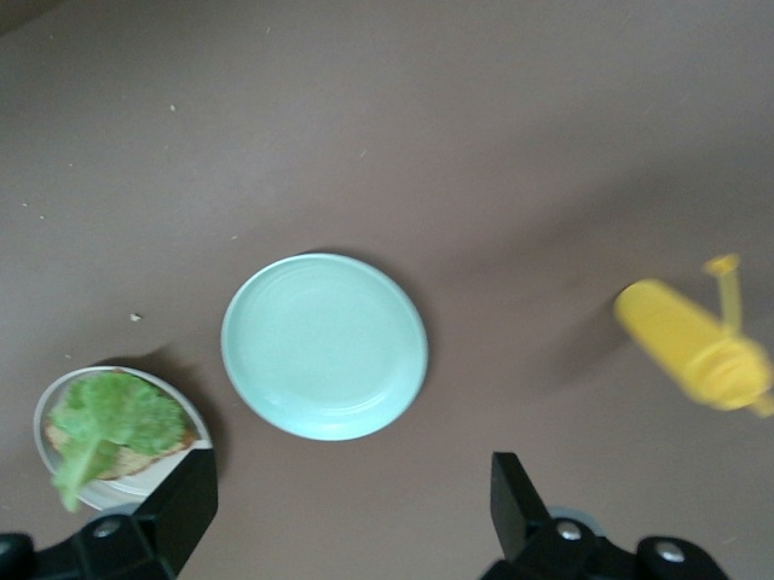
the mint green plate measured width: 19.8 cm
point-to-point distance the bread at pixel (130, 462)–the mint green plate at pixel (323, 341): 26.4 cm
